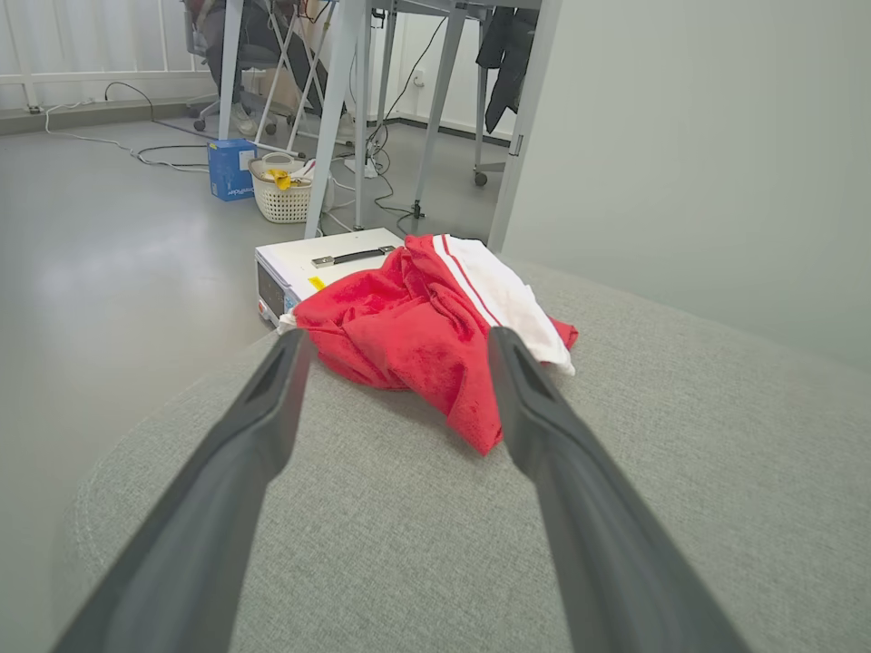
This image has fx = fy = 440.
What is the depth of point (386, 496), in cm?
22.9
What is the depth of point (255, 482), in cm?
7.6
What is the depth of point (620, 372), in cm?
31.9
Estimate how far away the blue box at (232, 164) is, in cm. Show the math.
Actual size ~ 18.9 cm
Endpoints: (232, 139), (232, 199)
Size in pixels = 199 - 139 = 60 px
Depth = focal length * actual size / size in pixels = 440 * 18.9 / 60 = 138.6 cm
